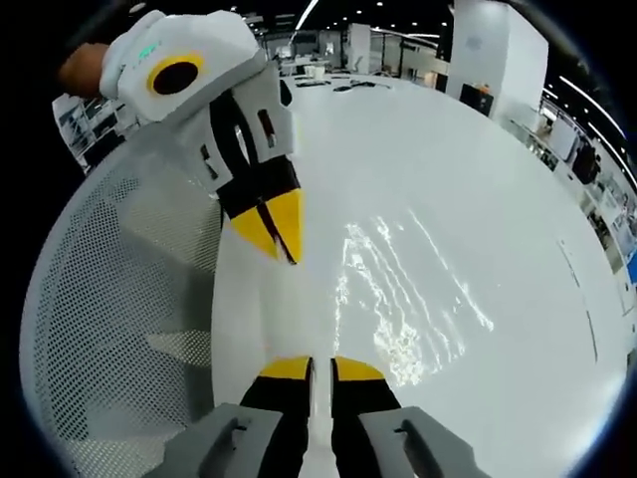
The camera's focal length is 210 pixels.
Prompt: Can you tell how far the white table at x=468, y=189 is from the camera? Give it in cm. Use a full sentence.
Response: The white table at x=468, y=189 sits 26.4 centimetres from the camera.

Prompt: The spot at x=405, y=406 is how far from the camera? Give it in cm. Use a full sentence.
Response: The spot at x=405, y=406 sits 11.9 centimetres from the camera.

Prompt: In terms of depth, which comes first from the camera: the spot at x=471, y=129 or the spot at x=388, y=292? Use a full sentence.
Response: Weighing the spot at x=471, y=129 against the spot at x=388, y=292 for camera distance, the nearer is the spot at x=388, y=292.

Prompt: I'd like the distance from the camera to the spot at x=236, y=308. Give it in cm. Use a full sentence.
Response: The camera's distance to the spot at x=236, y=308 comes out to 16.9 centimetres.

Prompt: Please tell me the depth of the spot at x=331, y=138 as seen from the camera. Give it in cm. Use a full sentence.
Response: The picture puts the spot at x=331, y=138 at a depth of 34.1 centimetres.

Prompt: How far is the spot at x=207, y=274 from me, looking through this camera? Give it in cm. Use a full sentence.
Response: The depth of the spot at x=207, y=274 is 19.1 centimetres.

Prompt: the depth at the spot at x=430, y=272? Give it in cm. Use a full sentence.
Response: The distance from the camera to the spot at x=430, y=272 is 18.5 centimetres.

